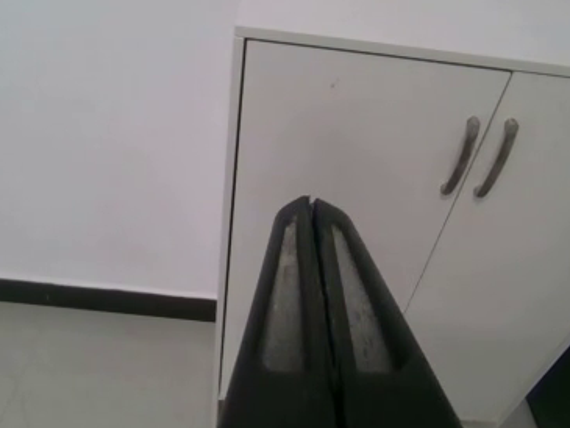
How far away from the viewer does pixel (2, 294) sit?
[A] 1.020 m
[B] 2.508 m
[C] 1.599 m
A
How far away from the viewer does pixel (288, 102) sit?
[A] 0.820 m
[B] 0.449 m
B
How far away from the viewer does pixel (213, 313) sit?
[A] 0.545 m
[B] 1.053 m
B
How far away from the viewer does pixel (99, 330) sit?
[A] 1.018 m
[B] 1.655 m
A
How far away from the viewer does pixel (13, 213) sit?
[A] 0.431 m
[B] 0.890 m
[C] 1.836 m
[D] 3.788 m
B
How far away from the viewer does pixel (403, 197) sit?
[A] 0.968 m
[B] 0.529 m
B
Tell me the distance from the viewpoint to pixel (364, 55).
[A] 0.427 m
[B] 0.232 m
A
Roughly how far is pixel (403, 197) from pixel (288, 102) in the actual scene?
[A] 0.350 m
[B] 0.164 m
B
